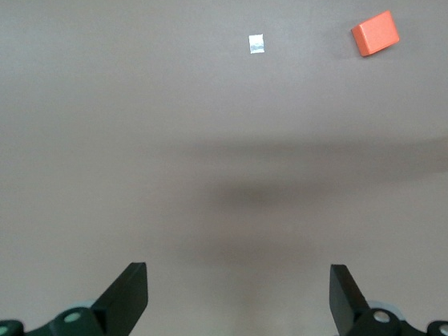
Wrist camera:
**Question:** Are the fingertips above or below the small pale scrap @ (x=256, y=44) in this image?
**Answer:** Below.

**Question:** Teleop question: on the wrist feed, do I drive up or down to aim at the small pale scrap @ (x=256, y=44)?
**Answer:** Up.

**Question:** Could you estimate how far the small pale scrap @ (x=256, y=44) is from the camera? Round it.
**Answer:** 53 cm.

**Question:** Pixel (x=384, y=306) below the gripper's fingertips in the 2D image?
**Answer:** Yes.

